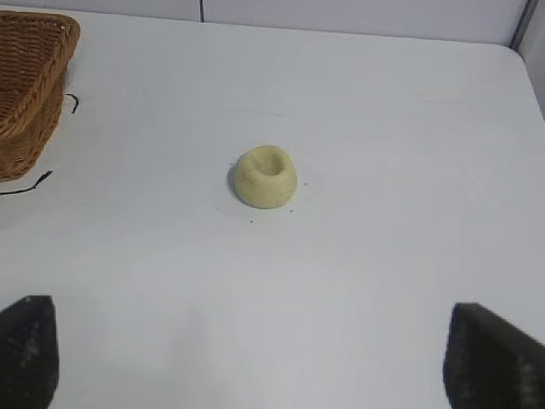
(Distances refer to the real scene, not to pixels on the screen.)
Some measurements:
Euclidean the point at <261, 360>–the point at <477, 218>:
23.2 centimetres
Euclidean the point at <165, 176>–the point at <165, 149>:
3.9 centimetres
Euclidean the point at <228, 226>–the point at <464, 169>:
23.2 centimetres
